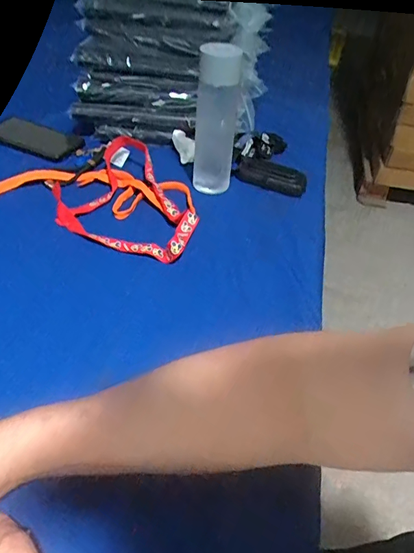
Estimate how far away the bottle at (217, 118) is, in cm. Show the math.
Endpoints: (222, 42), (211, 194)
Physical size ≈ 21.3 cm
Size in pixels = sqrt((222 - 211)^2 + (194 - 42)^2) = 152 px
Focal length ≈ 440 px
Depth = focal length * physical size / size in pixels = 440 * 21.3 / 152 = 61.7 cm
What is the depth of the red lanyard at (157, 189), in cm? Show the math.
Endpoints: (53, 182), (189, 239)
Physical size ≈ 21.1 cm
Size in pixels = sqrt((189 - 53)^2 + (239 - 182)^2) = 147 px
Depth = focal length * physical size / size in pixels = 440 * 21.1 / 147 = 63.2 cm
